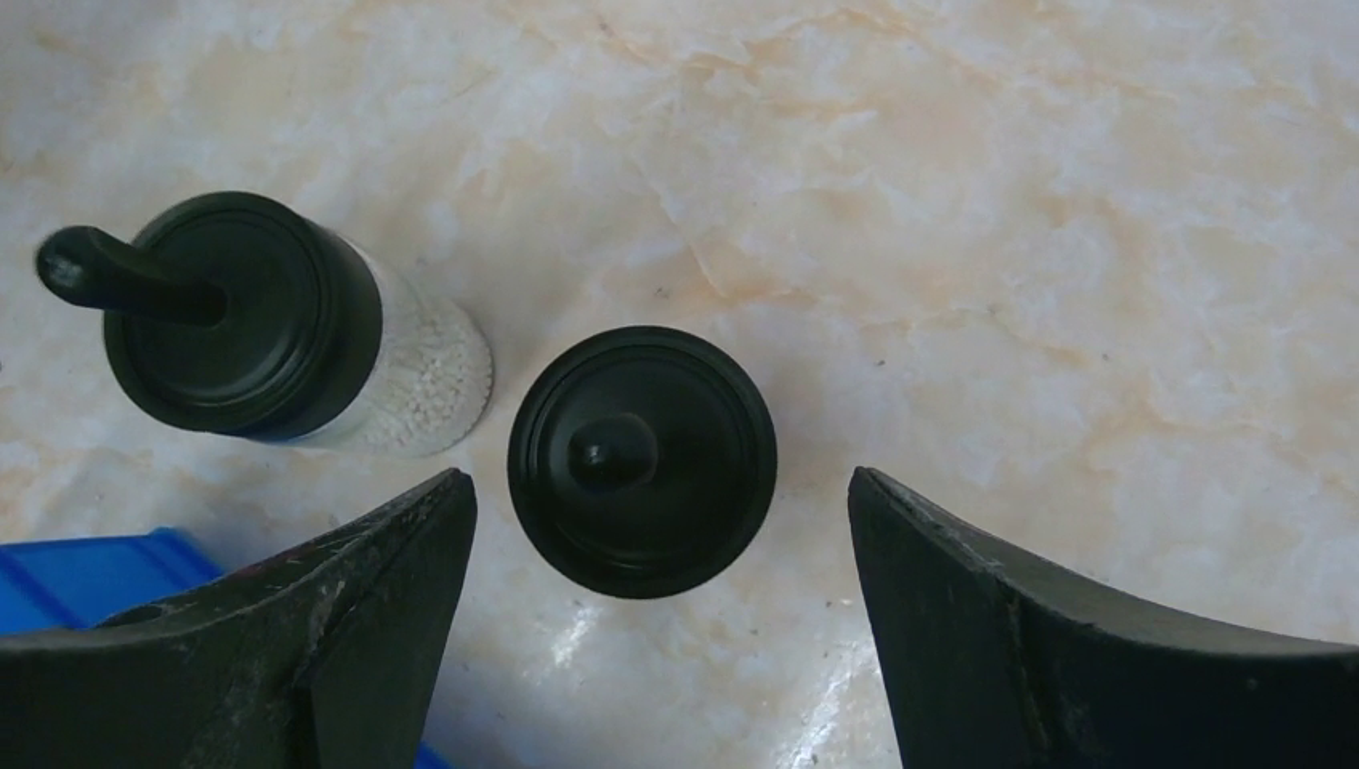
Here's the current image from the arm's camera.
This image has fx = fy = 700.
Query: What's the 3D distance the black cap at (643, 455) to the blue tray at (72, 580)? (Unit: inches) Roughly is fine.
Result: 9 inches.
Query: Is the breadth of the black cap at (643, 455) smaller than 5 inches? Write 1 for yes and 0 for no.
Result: 1
